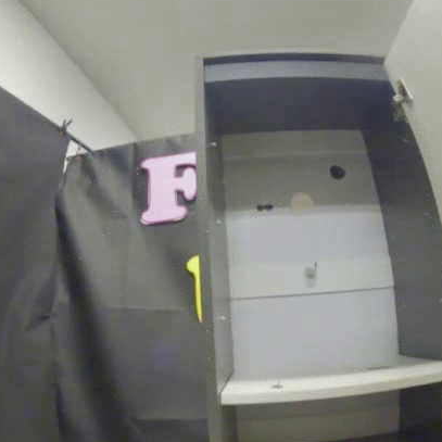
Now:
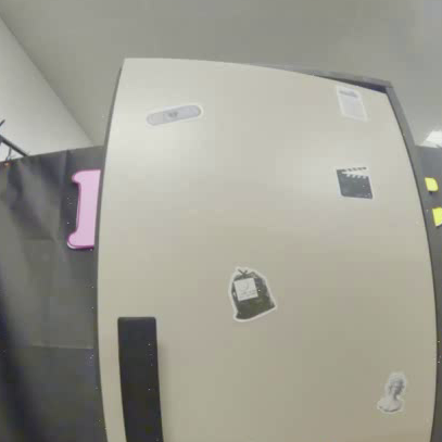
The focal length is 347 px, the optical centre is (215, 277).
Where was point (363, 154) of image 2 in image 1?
moved
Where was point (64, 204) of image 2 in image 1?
[135, 188]
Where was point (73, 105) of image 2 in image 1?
[123, 111]
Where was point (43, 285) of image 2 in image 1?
[122, 256]
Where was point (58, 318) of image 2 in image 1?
[136, 284]
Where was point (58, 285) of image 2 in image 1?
[134, 256]
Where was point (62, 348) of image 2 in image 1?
[140, 309]
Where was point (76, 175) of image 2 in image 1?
[144, 162]
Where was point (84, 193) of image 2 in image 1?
[153, 178]
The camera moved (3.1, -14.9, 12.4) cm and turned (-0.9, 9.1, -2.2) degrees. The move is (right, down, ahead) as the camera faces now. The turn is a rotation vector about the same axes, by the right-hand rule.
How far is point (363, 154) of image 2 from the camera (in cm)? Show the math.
Same point in image 1: it moved, so can't triangulate
Depth ≈ 37.0 cm
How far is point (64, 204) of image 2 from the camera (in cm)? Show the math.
Same point in image 1: (135, 188)
Lens distortion: too large to triangulate
Depth ≈ 112.2 cm
